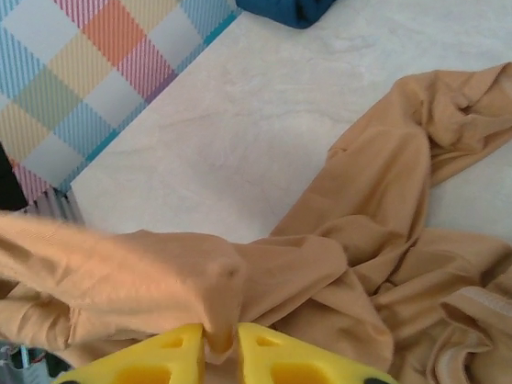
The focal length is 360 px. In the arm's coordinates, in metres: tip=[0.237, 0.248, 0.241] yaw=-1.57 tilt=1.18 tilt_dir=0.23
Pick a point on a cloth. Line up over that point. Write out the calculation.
Cloth: pixel (405, 297)
Spot straight below the gripper: (219, 342)
Gap right in the image: about 0.043 m
Gap up in the image: about 0.076 m
Image right, in the arm's axes = (cos(yaw), sin(yaw)) = (cos(-1.57), sin(-1.57)) = (0.001, -1.000)
Image up, in the arm's axes = (-sin(yaw), cos(yaw)) = (1.000, 0.001)
Move = gap right * image right + gap up * image up = 0.043 * (0.001, -1.000) + 0.076 * (1.000, 0.001) = (0.076, -0.043) m
Target = tip + move = (0.237, 0.248) + (0.076, -0.043) = (0.313, 0.205) m
Distance to move = sqrt(0.076^2 + (-0.043)^2) = 0.087 m
Lined up before moving (within 0.02 m)? 0.087 >= 0.02, so no
